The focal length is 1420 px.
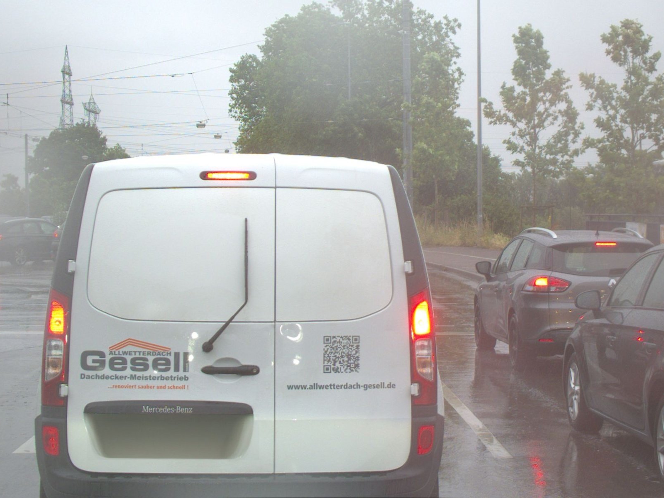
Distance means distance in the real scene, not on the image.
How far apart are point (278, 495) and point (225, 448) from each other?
0.94ft

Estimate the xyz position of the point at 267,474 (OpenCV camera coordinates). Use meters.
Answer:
(-0.26, 0.90, 5.72)

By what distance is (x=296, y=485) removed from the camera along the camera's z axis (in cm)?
571

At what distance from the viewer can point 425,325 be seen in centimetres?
658

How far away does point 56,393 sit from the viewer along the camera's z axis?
581 centimetres

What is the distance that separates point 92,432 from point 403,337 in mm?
1317

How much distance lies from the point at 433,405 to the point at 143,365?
119cm

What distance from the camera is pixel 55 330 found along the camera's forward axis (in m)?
5.77

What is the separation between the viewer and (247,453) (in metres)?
5.73

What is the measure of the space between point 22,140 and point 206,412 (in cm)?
131

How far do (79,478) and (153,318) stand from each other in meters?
0.71

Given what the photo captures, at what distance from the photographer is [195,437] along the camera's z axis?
225 inches

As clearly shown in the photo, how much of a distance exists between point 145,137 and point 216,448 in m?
1.28

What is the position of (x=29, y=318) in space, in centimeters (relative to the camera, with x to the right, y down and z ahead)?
(-123, 28, 578)

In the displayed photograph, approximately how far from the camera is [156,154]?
582 centimetres

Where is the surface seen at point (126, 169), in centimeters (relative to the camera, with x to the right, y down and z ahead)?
(-85, -32, 588)

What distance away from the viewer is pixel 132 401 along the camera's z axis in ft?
18.8

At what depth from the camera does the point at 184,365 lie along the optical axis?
574cm
